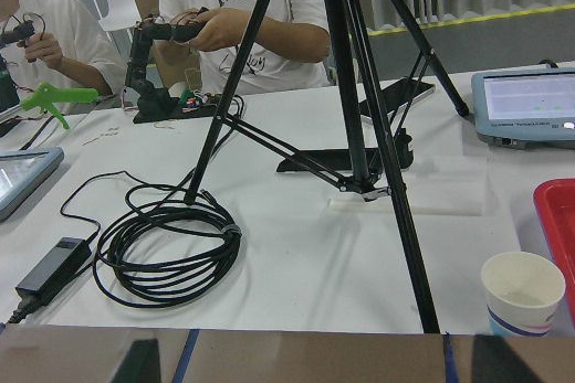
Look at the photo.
The forward offset of the cup from the gripper's fingertips along the approach axis is 0.31 metres.
Taken left-right from the claw, the cup is located 0.22 metres right.
